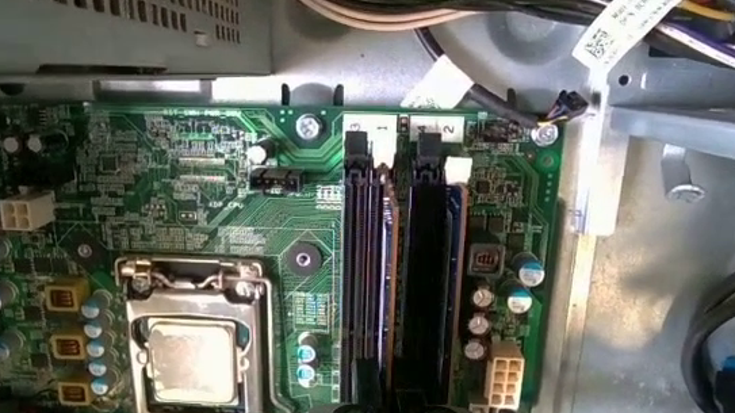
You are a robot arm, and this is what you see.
Determine the vector, in mm, from the camera's origin to the square metal processor socket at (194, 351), with components along x forward, y right, z down. (184, -51, 47)
